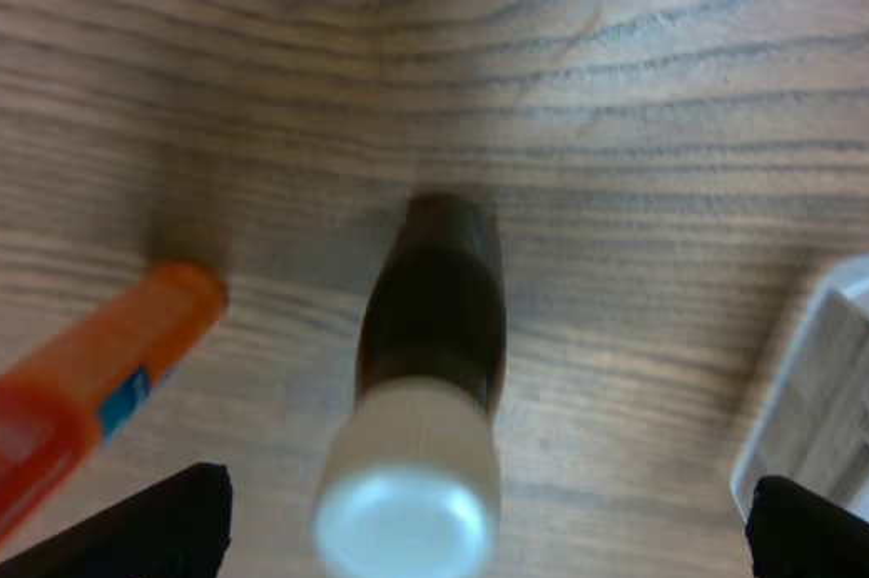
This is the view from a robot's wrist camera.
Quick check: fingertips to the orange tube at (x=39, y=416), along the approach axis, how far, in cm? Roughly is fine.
2
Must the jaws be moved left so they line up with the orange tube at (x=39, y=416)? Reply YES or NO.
YES.
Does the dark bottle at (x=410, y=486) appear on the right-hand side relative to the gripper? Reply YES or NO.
NO.
